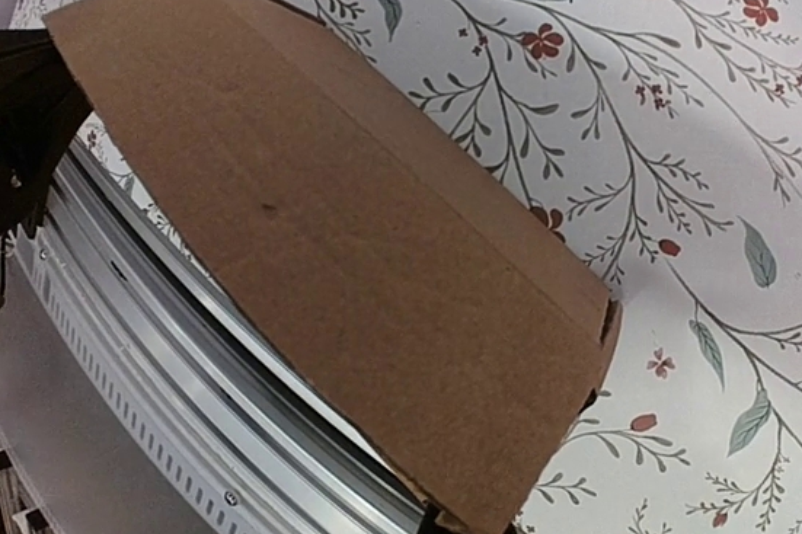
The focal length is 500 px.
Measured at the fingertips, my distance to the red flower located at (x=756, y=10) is 0.187 m.
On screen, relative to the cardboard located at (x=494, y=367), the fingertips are lower.
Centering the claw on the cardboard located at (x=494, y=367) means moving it 0.005 m to the right and 0.028 m up.
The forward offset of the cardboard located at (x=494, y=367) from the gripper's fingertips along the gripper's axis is 0.007 m.
